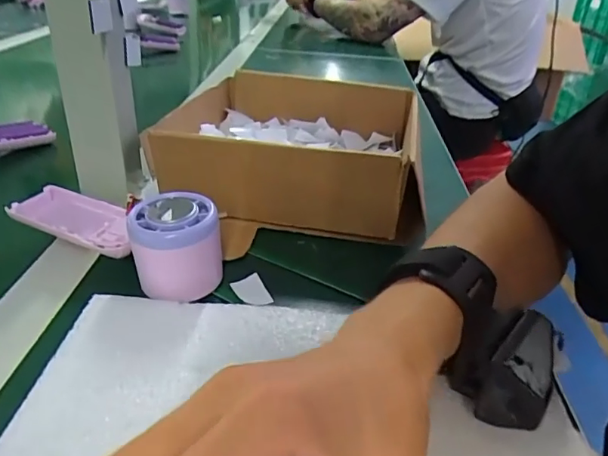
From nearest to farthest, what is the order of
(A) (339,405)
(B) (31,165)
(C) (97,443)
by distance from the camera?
(A) (339,405)
(C) (97,443)
(B) (31,165)

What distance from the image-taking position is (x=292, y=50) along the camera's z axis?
100.1cm

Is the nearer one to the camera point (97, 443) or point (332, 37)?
point (97, 443)

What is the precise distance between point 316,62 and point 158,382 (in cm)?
89.4

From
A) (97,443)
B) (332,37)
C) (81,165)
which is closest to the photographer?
(97,443)

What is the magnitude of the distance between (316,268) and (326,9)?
0.99m

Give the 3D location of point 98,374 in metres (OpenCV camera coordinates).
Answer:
(-0.108, 0.077, 0.270)

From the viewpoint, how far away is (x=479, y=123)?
1.28 meters

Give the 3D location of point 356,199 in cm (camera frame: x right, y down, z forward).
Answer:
(4.0, -2.2, 39.5)

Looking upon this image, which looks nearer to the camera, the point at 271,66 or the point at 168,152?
the point at 168,152

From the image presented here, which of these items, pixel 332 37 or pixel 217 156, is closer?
pixel 217 156

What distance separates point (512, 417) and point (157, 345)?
18.6 centimetres

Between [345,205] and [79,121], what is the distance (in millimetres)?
218

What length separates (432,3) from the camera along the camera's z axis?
112.7cm

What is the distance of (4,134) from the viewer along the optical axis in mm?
513

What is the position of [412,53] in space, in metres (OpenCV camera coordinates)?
(0.299, -0.478, 1.413)

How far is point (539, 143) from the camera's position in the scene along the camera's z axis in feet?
1.09

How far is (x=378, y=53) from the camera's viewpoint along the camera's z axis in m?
1.00

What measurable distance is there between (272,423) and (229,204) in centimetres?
28.0

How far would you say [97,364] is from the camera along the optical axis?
276 millimetres

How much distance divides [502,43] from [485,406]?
3.798 ft

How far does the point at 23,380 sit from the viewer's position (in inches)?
10.63

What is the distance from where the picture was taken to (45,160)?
1.823 ft
